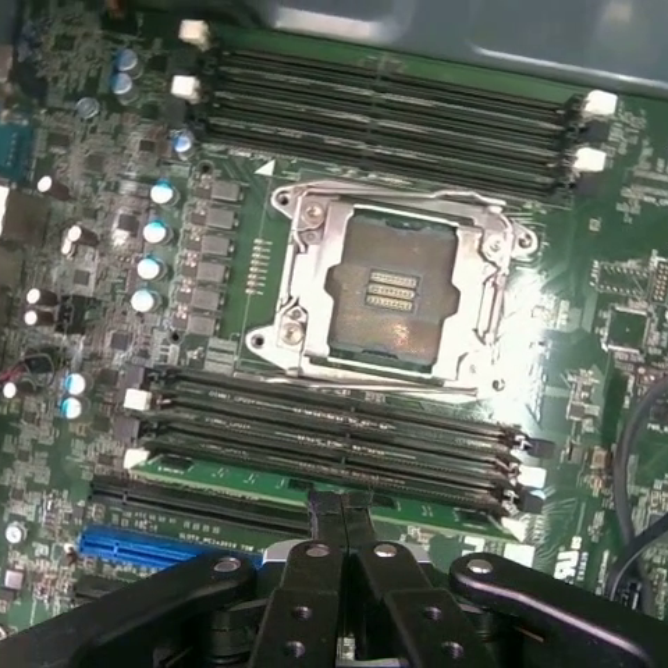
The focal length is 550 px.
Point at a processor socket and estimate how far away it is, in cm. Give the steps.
Position in the image: (391, 292)
Edge pixels: (283, 273), (503, 299)
Apparent span = √((503 − 283)² + (299 − 273)²) = 222 px
True span ≈ 8.4 cm
Distance = focal length × true span ÷ apparent span = 550 × 8.4 ÷ 222 = 20.8 cm
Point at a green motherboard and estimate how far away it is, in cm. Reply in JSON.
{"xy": [622, 298], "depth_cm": 21.1}
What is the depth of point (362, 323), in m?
0.210
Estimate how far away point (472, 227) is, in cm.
20.6
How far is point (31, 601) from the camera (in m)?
0.219
